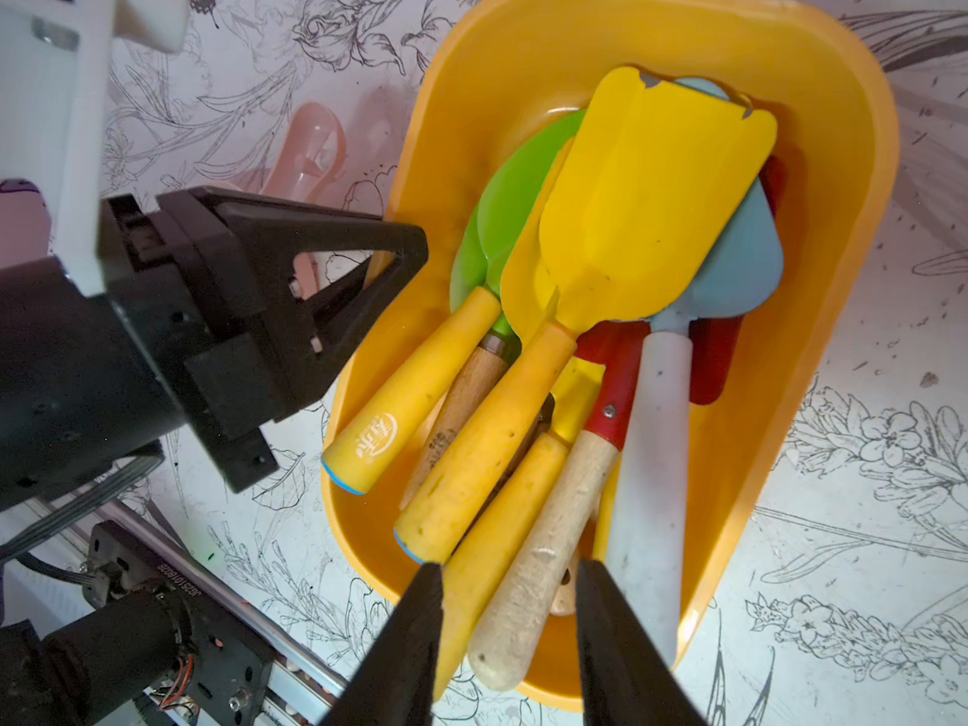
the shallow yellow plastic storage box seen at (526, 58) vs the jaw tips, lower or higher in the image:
higher
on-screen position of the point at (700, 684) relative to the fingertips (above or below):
below
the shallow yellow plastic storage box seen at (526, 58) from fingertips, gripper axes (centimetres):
right 0.5, up 11.4 and forward 14.6
